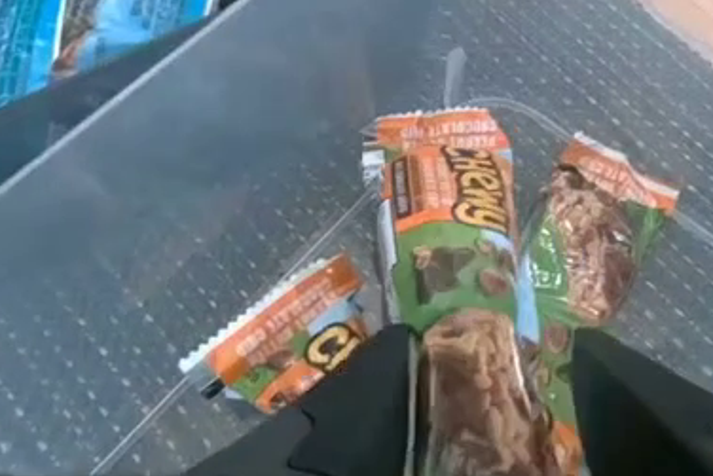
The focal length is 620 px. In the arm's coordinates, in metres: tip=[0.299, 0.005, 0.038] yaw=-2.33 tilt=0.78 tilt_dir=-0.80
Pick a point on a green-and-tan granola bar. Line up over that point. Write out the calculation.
Green-and-tan granola bar: pixel (467, 281)
Where the gripper would land: (498, 364)
Error right in the image ~ -0.005 m
Error up in the image ~ 0.014 m
Image right, in the arm's axes = (cos(yaw), sin(yaw)) = (cos(-2.33), sin(-2.33)) = (-0.688, -0.725)
Image up, in the arm's axes = (-sin(yaw), cos(yaw)) = (0.725, -0.688)
Move = error right * image right + error up * image up = -0.005 * (-0.688, -0.725) + 0.014 * (0.725, -0.688) = (0.014, -0.006) m
New position = tip + move = (0.299, 0.005) + (0.014, -0.006) = (0.313, -0.001) m
Distance to move = sqrt(0.014**2 + (-0.006)**2) = 0.015 m
Lined up to begin with (within 0.02 m)? 0.015 < 0.02, so yes
